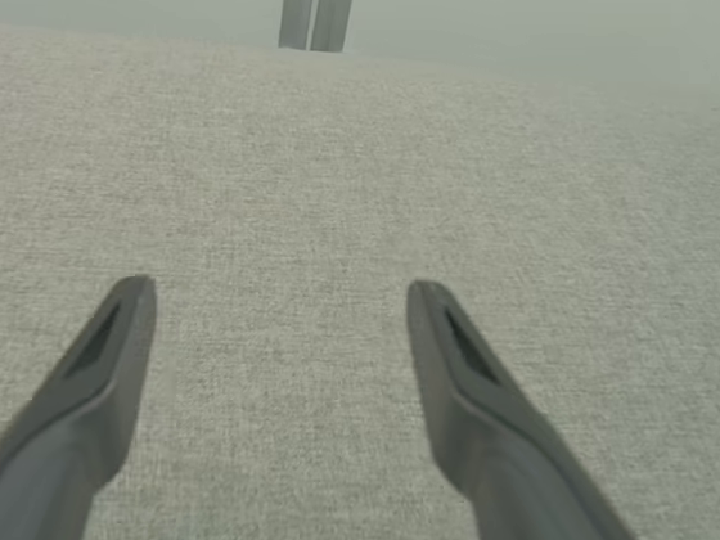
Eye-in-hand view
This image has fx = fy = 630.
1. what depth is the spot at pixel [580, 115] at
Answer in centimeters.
I'd estimate 37.6 centimeters.
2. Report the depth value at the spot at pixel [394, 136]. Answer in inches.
The spot at pixel [394, 136] sits about 12.0 inches away.
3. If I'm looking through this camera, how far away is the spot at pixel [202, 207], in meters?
Estimated at 0.234 meters.
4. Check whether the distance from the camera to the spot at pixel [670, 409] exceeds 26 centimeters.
nope
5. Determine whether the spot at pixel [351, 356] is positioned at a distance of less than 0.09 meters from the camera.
nope
